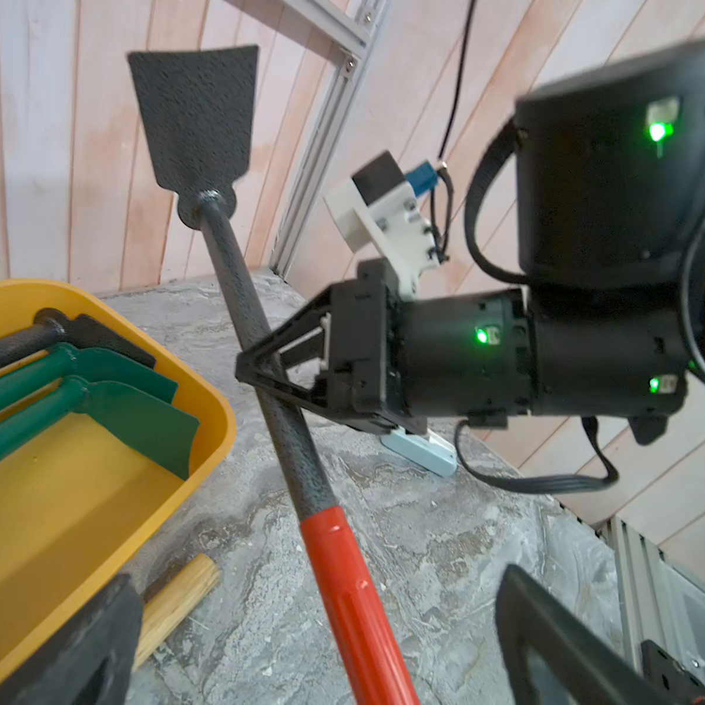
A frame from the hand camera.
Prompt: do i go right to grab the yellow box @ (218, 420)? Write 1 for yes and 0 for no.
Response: 0

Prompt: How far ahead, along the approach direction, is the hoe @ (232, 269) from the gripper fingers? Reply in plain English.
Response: The approach-axis offset between the TCP and the hoe @ (232, 269) is 7.3in.

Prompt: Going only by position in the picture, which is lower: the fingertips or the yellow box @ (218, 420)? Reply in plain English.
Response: In the picture, the fingertips appear lower than the yellow box @ (218, 420).

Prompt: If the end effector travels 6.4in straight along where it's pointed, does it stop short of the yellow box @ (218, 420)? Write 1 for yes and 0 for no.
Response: 1

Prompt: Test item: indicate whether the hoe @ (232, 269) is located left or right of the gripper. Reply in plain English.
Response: From the hand's current position, the hoe @ (232, 269) is to the left.

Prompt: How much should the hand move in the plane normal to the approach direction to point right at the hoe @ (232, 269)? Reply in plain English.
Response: Aligning the claw with the hoe @ (232, 269) in the gripper's own frame takes 2.1in left and 0.9in up.

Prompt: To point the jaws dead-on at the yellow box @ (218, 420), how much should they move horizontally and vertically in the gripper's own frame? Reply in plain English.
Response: Aligning the claw with the yellow box @ (218, 420) in the end effector's frame takes 3.3in left and 4.2in down.

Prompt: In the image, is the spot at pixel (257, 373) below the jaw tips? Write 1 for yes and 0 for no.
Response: 0.

